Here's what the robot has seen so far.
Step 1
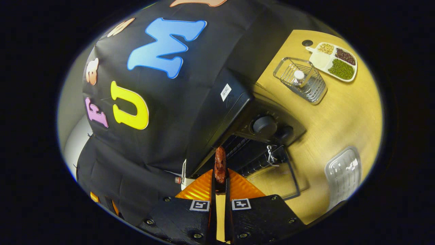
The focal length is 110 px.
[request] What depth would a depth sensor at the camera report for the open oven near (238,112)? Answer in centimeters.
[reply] 13.7cm
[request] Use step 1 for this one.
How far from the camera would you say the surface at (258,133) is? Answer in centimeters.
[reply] 15.3cm
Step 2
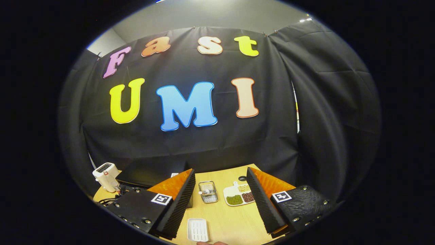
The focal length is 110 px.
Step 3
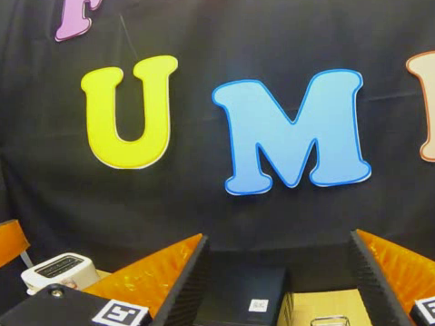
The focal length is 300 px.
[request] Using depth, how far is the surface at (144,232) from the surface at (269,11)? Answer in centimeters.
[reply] 73.2cm
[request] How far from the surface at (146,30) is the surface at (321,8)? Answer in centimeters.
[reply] 45.9cm
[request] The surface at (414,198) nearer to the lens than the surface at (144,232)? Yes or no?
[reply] yes
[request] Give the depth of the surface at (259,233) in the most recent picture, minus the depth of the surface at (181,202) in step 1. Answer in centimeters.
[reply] 63.0cm
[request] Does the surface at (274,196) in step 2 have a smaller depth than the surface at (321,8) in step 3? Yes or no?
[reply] yes
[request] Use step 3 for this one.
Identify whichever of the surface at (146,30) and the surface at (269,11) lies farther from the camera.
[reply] the surface at (146,30)
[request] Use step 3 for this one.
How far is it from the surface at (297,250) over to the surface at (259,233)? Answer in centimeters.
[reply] 10.3cm
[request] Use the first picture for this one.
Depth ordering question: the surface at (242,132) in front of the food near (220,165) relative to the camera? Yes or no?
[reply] no
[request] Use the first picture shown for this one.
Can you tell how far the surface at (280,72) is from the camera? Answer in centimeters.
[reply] 28.9cm
